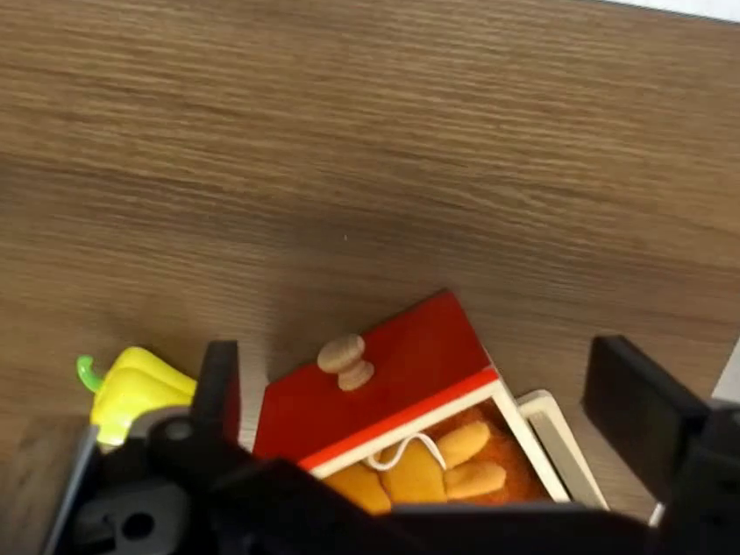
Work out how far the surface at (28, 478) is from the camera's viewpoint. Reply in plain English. Maybe 3.7 inches.
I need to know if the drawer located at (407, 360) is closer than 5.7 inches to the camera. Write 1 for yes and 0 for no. 0
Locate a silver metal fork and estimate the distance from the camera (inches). I can't find the silver metal fork in this picture.
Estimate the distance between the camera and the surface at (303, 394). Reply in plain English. Roughly 12.4 inches from the viewpoint.
